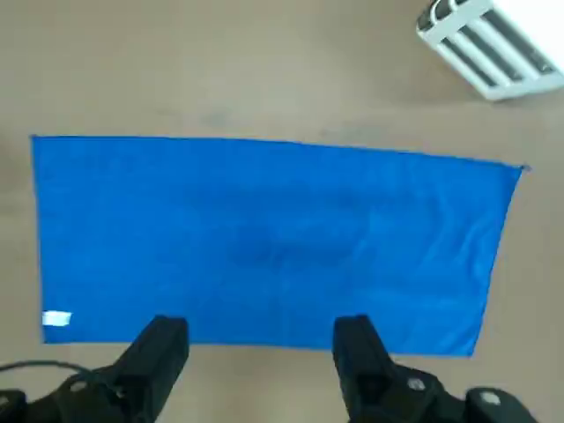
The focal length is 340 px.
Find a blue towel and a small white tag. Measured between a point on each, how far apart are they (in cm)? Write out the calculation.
Blue towel: pixel (256, 240), depth ≈ 54.5 cm
Small white tag: pixel (54, 317), depth ≈ 56.9 cm
Difference across the image ≈ 36.7 cm
Depth difference = 56.9 − 54.5 = 2.4 cm
Distance = √(difference across the image² + depth difference²) = √(36.7² + 2.4²) = 36.8 cm
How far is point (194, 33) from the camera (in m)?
0.487
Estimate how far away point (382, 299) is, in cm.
57.1
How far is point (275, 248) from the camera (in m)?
0.548
